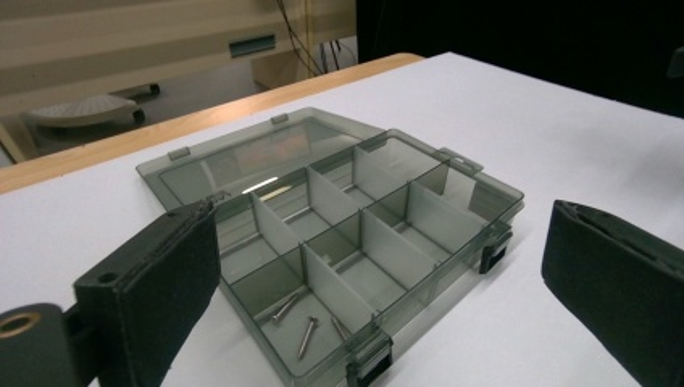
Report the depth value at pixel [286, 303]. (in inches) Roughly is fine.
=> 11
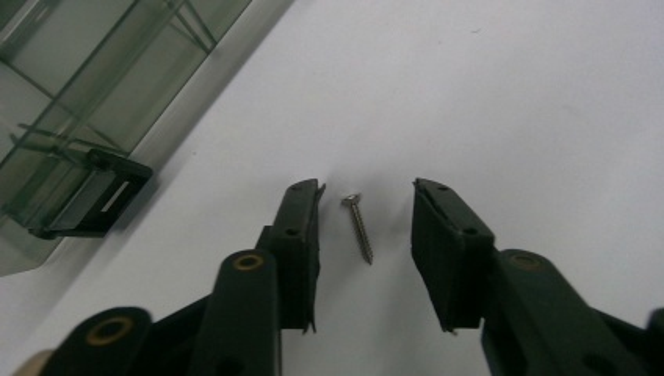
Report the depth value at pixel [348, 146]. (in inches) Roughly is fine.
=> 5
